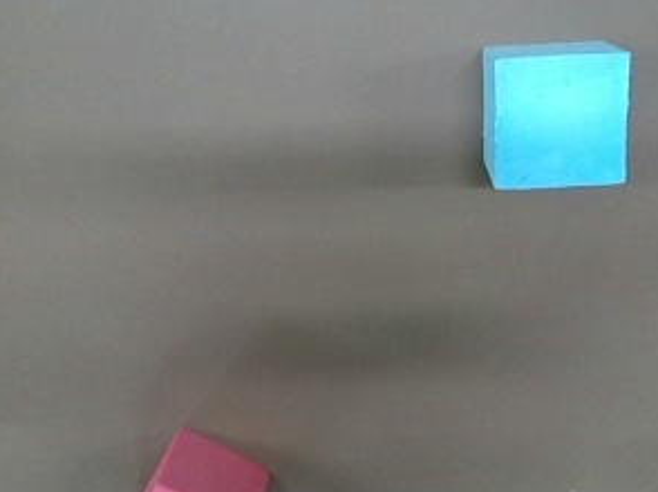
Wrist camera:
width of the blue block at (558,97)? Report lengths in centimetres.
6.4 centimetres

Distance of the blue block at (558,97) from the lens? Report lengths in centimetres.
38.6 centimetres

